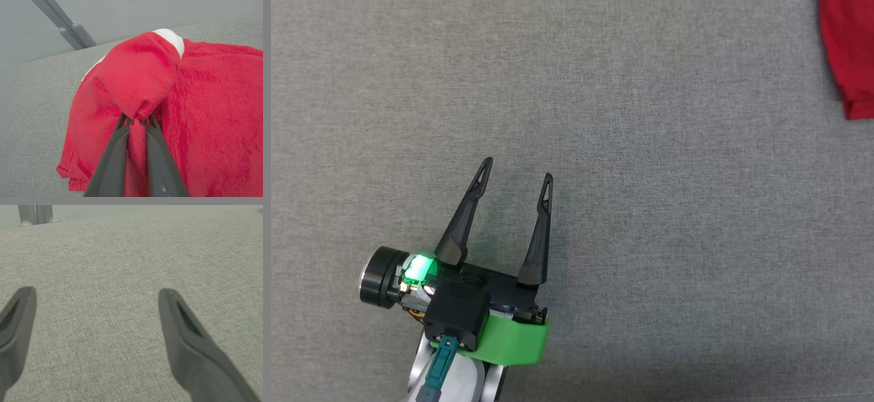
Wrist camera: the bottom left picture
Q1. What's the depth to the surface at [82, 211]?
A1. 67.2 centimetres

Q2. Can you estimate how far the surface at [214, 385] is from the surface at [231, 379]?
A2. 0.4 centimetres

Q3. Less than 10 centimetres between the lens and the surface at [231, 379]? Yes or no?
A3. Yes

